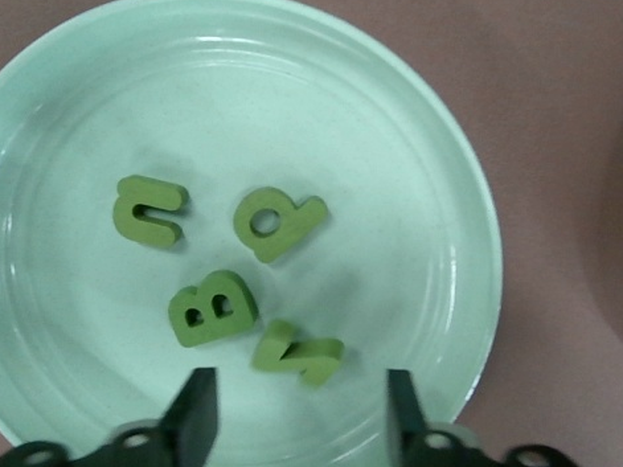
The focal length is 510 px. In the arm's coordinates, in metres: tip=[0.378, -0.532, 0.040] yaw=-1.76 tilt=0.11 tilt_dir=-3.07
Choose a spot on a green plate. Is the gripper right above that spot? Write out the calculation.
Green plate: at (50, 57)
Where the gripper would land: (302, 366)
Gap right in the image: about -0.077 m
Gap up in the image: about 0.114 m
Image right, in the arm's axes = (cos(yaw), sin(yaw)) = (cos(-1.76), sin(-1.76)) = (-0.188, -0.982)
Image up, in the arm's axes = (-sin(yaw), cos(yaw)) = (0.982, -0.188)
Move = gap right * image right + gap up * image up = -0.077 * (-0.188, -0.982) + 0.114 * (0.982, -0.188) = (0.126, 0.054) m
Goal = tip + move = (0.378, -0.532) + (0.126, 0.054) = (0.504, -0.478) m
Length of the move = sqrt(0.126^2 + 0.054^2) = 0.137 m
Lined up (within 0.02 m)? 0.137 >= 0.02, so no
